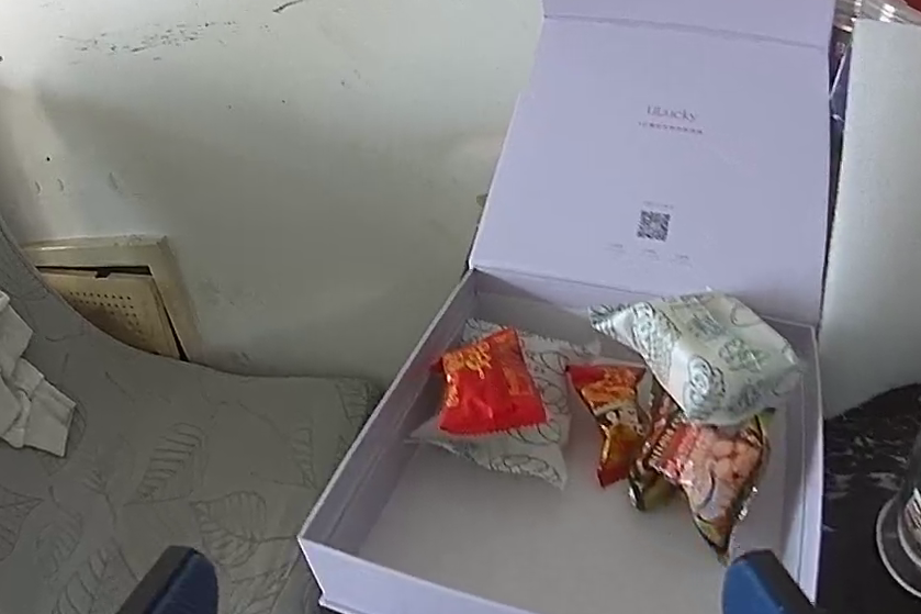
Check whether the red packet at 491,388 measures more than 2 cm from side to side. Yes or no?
Yes
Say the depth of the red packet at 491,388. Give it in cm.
34.5 cm
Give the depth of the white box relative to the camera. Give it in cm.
43.6 cm
